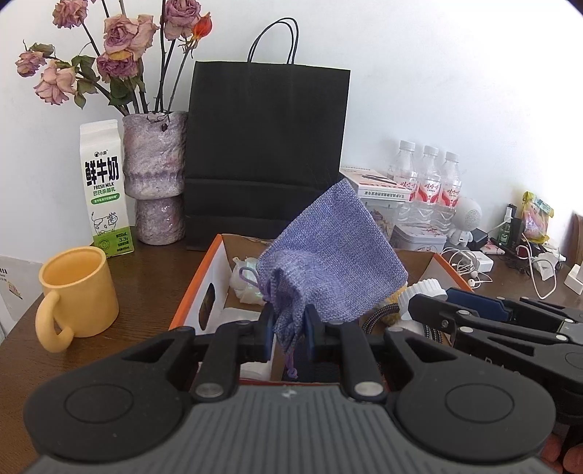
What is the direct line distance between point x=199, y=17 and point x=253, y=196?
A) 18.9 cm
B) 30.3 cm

B) 30.3 cm

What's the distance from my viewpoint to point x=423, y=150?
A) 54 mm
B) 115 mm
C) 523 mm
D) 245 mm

C) 523 mm

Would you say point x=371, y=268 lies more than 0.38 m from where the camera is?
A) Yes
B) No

B) No

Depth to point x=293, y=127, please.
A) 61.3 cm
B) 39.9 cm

B) 39.9 cm

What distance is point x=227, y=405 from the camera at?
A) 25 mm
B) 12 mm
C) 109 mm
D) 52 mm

D) 52 mm

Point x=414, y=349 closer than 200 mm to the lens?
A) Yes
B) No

A) Yes

